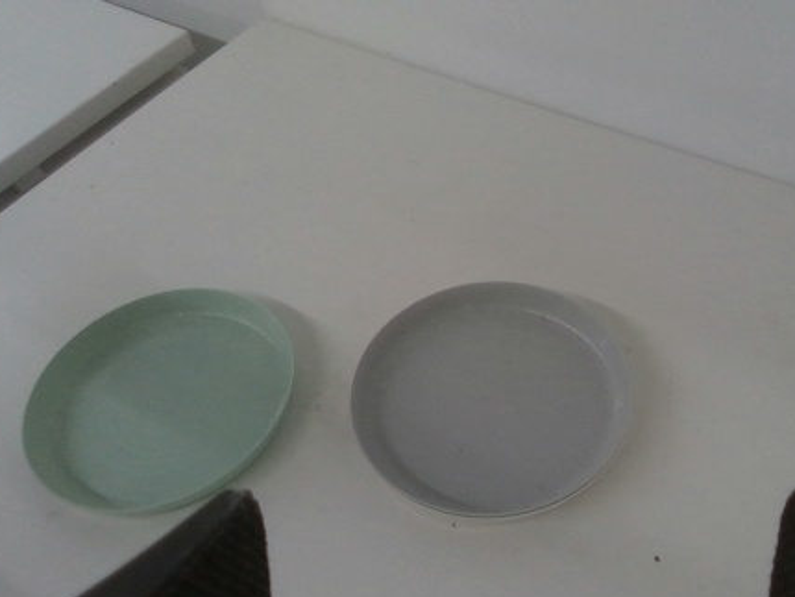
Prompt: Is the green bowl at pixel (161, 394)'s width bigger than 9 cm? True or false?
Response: True

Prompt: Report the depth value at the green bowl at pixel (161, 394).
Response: I'd say 0.588 m.

